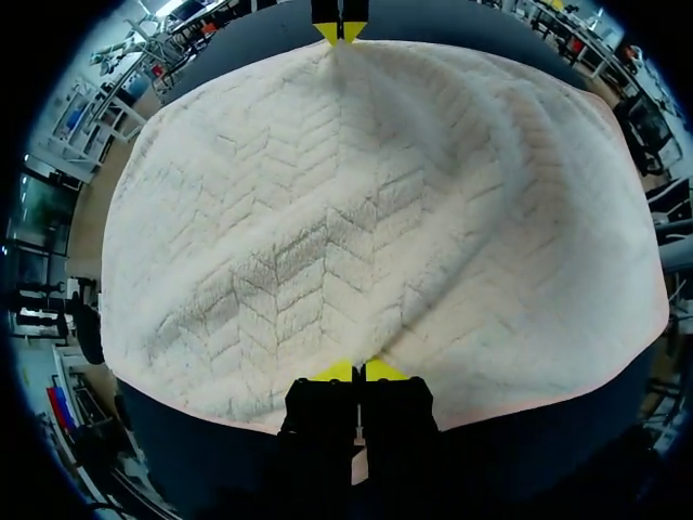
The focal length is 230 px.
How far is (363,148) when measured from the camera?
0.391ft

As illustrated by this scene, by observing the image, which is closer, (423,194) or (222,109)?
(423,194)

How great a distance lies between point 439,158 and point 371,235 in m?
0.063

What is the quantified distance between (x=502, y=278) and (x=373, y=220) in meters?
0.079

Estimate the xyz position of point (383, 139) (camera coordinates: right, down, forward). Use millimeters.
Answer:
(17, -76, 120)

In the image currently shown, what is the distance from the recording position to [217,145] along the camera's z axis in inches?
5.10

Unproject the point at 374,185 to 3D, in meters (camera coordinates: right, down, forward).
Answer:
(0.010, -0.043, 0.116)

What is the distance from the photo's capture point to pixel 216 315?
11.3 centimetres

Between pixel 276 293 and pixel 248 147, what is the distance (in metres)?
0.098

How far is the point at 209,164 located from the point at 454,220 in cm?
16.5

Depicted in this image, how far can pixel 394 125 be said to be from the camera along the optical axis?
0.396 feet

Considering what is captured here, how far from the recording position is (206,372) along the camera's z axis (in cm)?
10.9

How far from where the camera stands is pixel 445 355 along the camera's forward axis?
0.355 feet

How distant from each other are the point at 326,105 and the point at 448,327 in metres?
0.156

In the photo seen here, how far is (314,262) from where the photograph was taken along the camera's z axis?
0.114 metres

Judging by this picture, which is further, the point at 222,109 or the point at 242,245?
the point at 222,109

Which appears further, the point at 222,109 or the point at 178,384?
the point at 222,109

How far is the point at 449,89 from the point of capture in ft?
0.404

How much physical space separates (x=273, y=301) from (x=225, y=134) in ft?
0.426

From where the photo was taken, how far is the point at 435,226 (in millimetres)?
113

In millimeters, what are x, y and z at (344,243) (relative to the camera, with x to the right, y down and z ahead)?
(-5, -12, 114)
